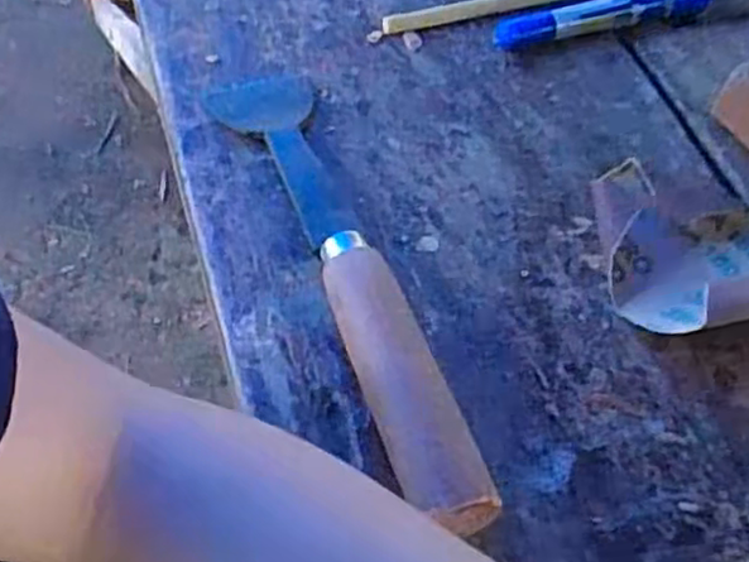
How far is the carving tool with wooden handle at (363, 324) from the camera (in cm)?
36.9
